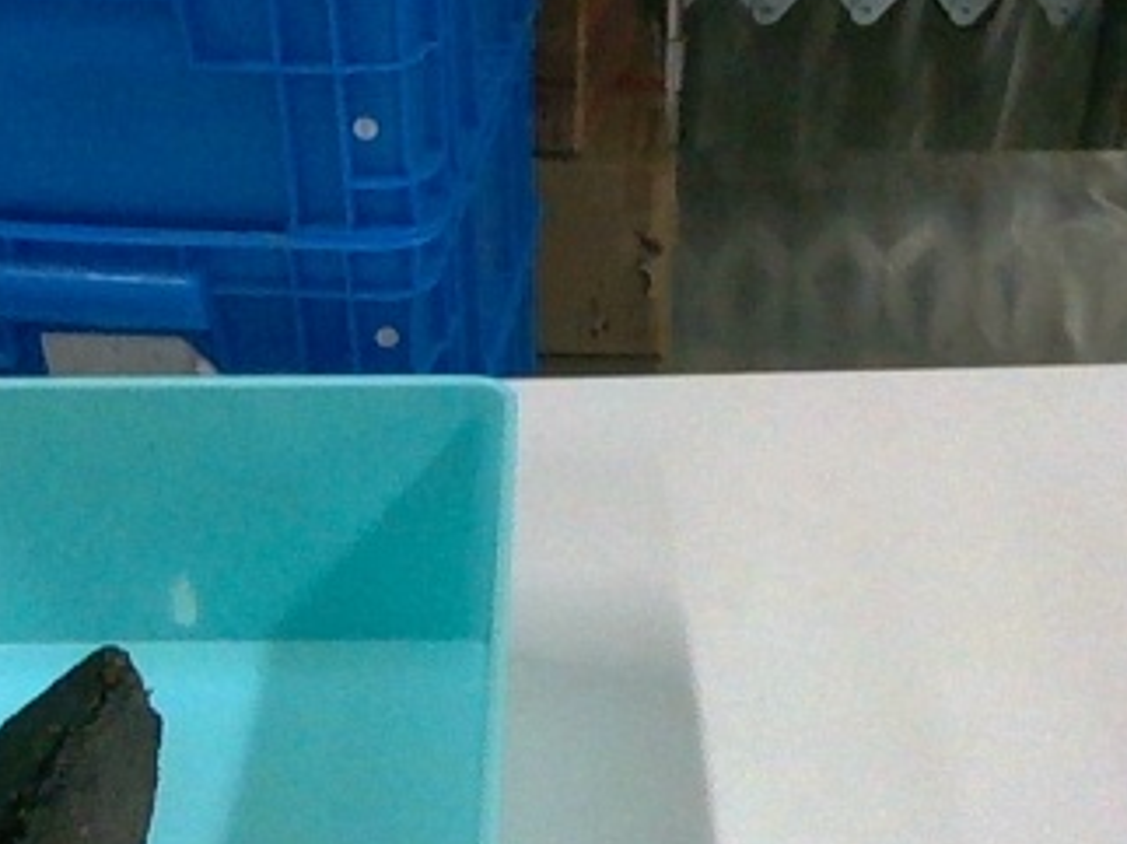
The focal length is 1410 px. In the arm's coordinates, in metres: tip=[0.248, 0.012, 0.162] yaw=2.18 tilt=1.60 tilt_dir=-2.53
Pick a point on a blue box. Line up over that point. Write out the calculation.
Blue box: pixel (292, 583)
Spot straight below the gripper: below the image
Offset right in the image ≈ -0.108 m
Offset up in the image ≈ 0.285 m
Image right, in the arm's axes = (cos(yaw), sin(yaw)) = (cos(2.18), sin(2.18)) = (-0.572, 0.820)
Image up, in the arm's axes = (-sin(yaw), cos(yaw)) = (-0.820, -0.572)
Move = offset right × image right + offset up × image up = -0.108 × (-0.572, 0.820) + 0.285 × (-0.820, -0.572) = (-0.172, -0.252) m
Target = tip + move = (0.248, 0.012) + (-0.172, -0.252) = (0.076, -0.240) m
Distance to move = √((-0.172)² + (-0.252)²) = 0.305 m
Already lined up (within 0.02 m)? 0.305 ≥ 0.02, so no
